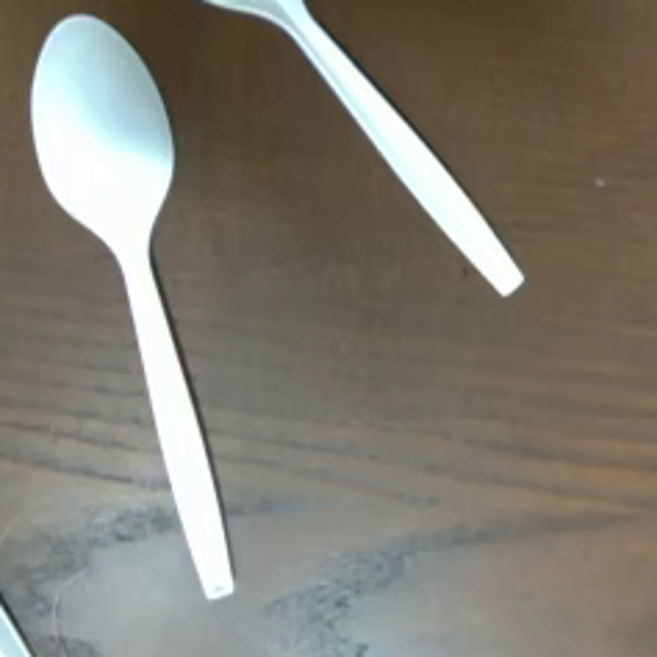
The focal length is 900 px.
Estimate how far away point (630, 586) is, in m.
0.27
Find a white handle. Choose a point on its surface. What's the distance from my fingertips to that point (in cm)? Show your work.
Where the fingertips would meet: pixel (313, 528), depth ≈ 9.5 cm
White handle: pixel (164, 378), depth ≈ 25.5 cm
Forward = object depth - fingertip depth = 25.5 - 9.5 = 16.0 cm
Right of the fingertips ≈ -4.4 cm
Down from the fingertips ≈ 1.4 cm
Total distance = √(forward² + right² + down²) = √(16.0² + (-4.4)² + 1.4²) = 16.7 cm
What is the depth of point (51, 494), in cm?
25.4
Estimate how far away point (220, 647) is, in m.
0.26
